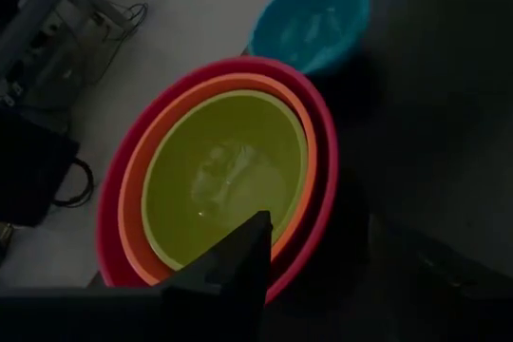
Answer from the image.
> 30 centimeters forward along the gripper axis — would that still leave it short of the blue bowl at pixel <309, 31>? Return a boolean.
true
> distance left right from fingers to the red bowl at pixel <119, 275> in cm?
left: 17.0 centimeters
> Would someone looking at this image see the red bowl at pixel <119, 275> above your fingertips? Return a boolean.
false
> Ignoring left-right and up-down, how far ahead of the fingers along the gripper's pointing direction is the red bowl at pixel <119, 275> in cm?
12.8 centimeters
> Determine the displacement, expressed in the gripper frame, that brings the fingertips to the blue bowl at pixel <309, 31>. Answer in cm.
right: 0.5 centimeters / up: 9.6 centimeters / forward: 37.3 centimeters
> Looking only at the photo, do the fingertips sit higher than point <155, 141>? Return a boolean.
false
